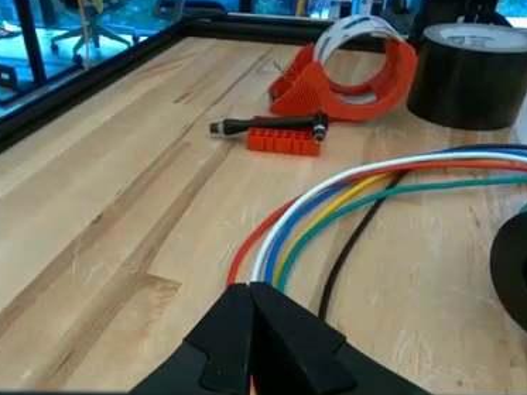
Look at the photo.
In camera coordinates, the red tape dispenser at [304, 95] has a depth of 43.9 cm.
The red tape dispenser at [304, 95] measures 11.9 cm across.
